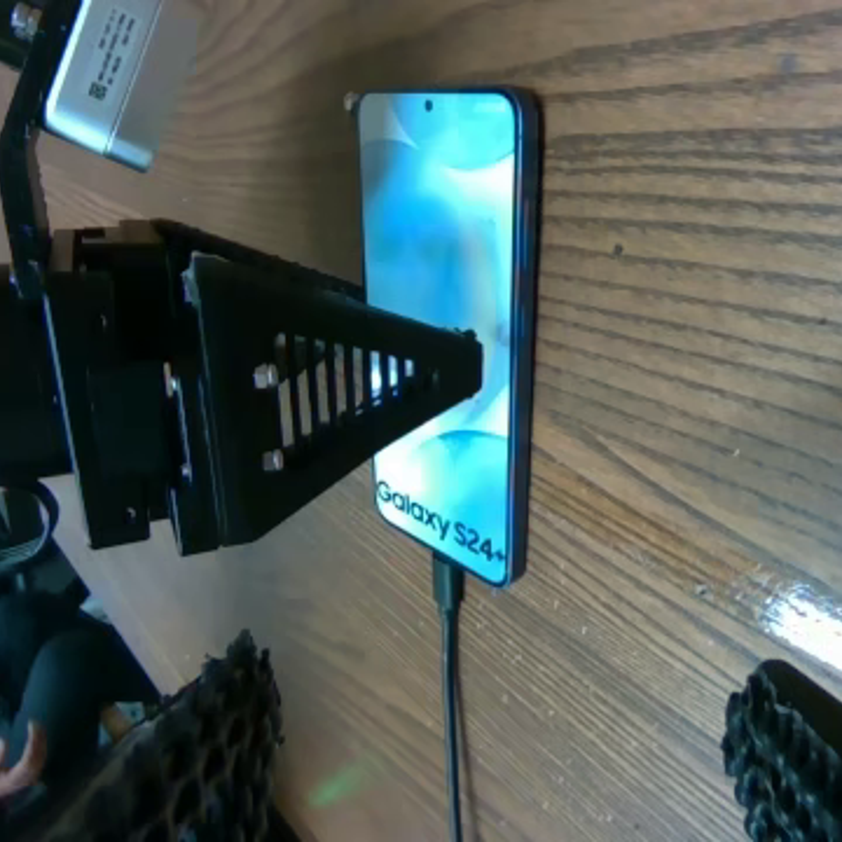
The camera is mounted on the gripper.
1. To get my fingers lined up with the phone seen at x=447, y=141, which way and how far do I move sideways?
a: 2.4 cm left
b: 2.4 cm right
a: 2.4 cm left
2. In this camera frame, is the phone seen at x=447, y=141 above or below where the gripper is pointing, i.e. should it move up or down?
a: down
b: up
b: up
3. For this image, determine the depth of the phone seen at x=447, y=141.
a: 36.0 cm
b: 22.1 cm
b: 22.1 cm
